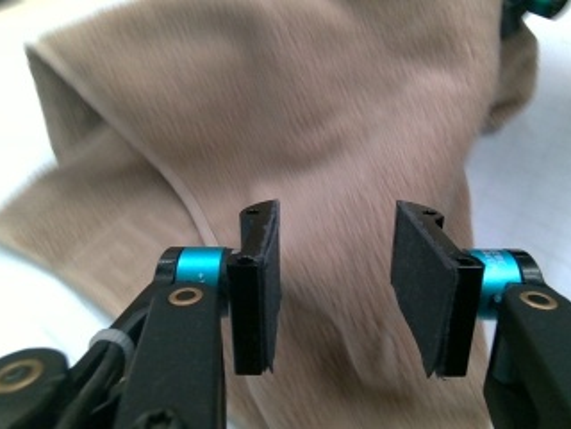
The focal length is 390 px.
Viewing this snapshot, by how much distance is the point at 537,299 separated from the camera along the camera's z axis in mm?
68

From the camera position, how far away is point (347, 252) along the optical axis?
16.7 cm

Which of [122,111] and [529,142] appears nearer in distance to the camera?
[122,111]

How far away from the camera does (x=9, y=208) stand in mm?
215

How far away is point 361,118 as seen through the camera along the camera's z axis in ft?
0.638

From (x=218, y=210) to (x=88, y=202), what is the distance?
7.2 cm

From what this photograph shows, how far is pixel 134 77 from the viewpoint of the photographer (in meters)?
0.198

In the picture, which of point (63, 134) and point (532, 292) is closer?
point (532, 292)

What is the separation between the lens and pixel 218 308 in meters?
0.068

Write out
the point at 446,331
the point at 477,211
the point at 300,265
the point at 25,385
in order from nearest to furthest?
the point at 25,385, the point at 446,331, the point at 300,265, the point at 477,211

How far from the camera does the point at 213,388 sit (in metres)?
0.051

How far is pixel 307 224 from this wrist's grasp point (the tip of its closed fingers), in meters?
0.067

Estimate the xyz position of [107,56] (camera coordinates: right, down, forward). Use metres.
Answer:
(-0.088, -0.079, 0.194)

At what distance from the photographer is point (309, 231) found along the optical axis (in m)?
0.176

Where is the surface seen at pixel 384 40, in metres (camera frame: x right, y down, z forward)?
(0.051, -0.089, 0.195)

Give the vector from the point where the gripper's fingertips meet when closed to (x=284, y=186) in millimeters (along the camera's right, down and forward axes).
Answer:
(-15, -21, 92)

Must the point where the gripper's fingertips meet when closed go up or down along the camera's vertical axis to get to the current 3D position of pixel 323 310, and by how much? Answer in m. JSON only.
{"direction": "down", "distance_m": 0.034}

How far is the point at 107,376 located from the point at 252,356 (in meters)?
0.028

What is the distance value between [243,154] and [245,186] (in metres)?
0.018

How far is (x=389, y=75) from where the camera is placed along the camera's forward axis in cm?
19.4

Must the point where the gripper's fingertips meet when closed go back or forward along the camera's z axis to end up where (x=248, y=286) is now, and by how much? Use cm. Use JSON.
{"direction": "back", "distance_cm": 3.6}

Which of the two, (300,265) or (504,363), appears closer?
(504,363)

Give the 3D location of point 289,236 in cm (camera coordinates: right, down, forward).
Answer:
(0.2, 1.0, 17.9)

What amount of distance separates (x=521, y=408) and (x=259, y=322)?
48 mm

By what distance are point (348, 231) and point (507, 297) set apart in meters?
0.103

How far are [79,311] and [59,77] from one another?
0.119 m

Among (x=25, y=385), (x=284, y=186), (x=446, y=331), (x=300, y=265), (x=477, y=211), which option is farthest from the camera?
(x=477, y=211)
